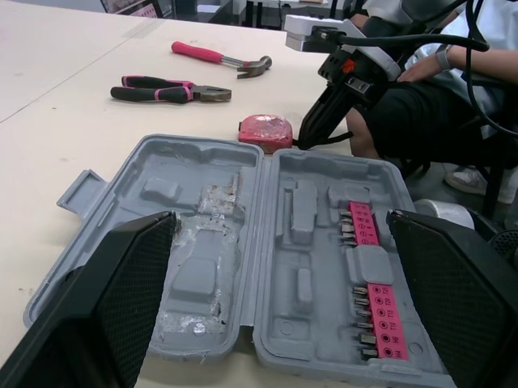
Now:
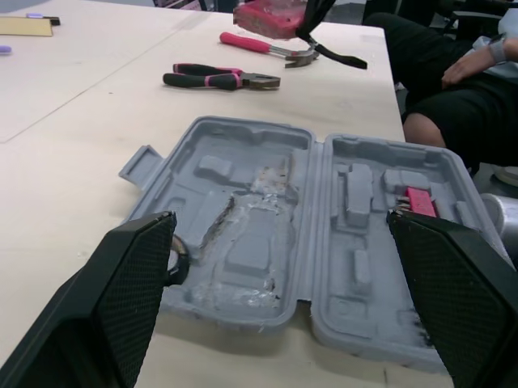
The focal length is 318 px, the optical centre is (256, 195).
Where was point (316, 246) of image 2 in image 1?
[261, 267]
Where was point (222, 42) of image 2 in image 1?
[174, 52]
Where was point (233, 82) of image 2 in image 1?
[184, 95]
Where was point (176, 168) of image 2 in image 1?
[122, 191]
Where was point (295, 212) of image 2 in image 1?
[240, 232]
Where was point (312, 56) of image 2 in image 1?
[264, 67]
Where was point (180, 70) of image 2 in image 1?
[129, 83]
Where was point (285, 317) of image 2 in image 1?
[227, 345]
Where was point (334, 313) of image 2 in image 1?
[277, 335]
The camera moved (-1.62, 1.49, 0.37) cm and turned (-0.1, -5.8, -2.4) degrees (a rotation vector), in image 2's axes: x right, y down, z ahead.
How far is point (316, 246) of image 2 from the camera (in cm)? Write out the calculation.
Match in image 1: (261, 267)
Lens distortion: small
Corrected for the turn = (261, 267) rotated by (0.1, 5.8, 2.4) degrees = (290, 268)
Shift in x = 290 - 316 = -26 px
Pixels from centre = 290 - 256 = 34 px
Depth = (focal length × move right - pixels from centre × move ahead) / shift = (318 × (-1.62) - 34 × 0.37) / (-26) = (-515.16 - 12.58) / (-26) = -527.74 / (-26) = 20.3 cm
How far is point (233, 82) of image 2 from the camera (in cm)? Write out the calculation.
Match in image 1: (184, 95)
Lens distortion: small
Corrected for the turn = (184, 95) rotated by (0.1, 5.8, 2.4) degrees = (221, 94)
Shift in x = 221 - 233 = -12 px
Pixels from centre = 221 - 256 = -35 px
Depth = (focal length × move right - pixels from centre × move ahead) / shift = (318 × (-1.62) - (-35) × 0.37) / (-12) = (-515.16 - (-12.95)) / (-12) = -502.21 / (-12) = 41.9 cm
